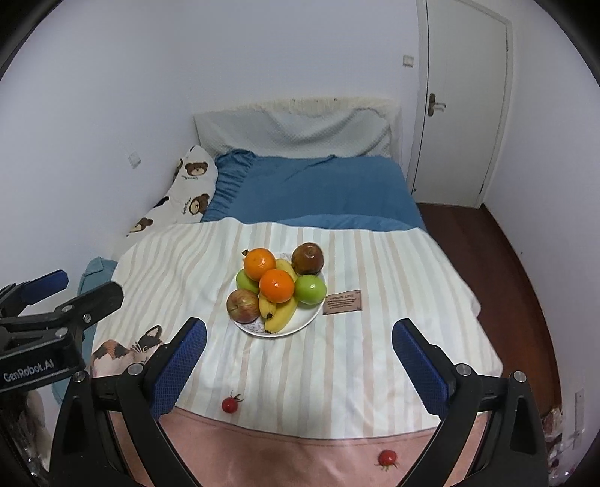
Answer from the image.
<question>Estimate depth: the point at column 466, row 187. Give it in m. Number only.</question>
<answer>1.67</answer>
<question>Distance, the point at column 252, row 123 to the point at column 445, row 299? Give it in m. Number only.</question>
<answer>1.66</answer>
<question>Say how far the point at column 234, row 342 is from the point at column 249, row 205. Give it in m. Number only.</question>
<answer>0.95</answer>
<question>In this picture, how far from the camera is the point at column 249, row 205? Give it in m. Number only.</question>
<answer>1.23</answer>
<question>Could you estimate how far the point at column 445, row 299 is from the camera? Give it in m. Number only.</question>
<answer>0.36</answer>
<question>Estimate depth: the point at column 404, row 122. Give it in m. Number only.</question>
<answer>1.39</answer>
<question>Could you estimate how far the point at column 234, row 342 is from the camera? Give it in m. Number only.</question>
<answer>0.39</answer>
